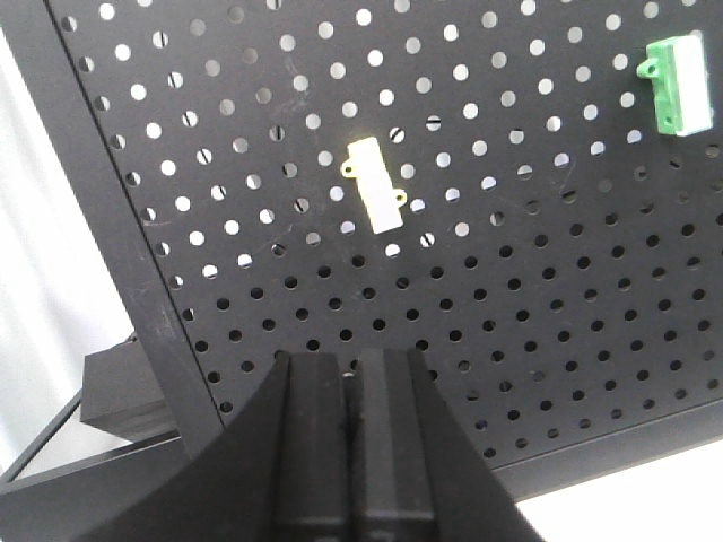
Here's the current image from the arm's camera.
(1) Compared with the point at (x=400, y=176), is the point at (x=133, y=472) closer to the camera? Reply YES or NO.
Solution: NO.
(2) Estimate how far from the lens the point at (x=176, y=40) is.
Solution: 0.213 m.
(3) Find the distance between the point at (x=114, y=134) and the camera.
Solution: 0.220 m.
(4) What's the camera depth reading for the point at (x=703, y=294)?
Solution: 0.250 m.
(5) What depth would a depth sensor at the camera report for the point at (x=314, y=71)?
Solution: 0.218 m.
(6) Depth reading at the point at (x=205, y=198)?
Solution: 0.226 m.
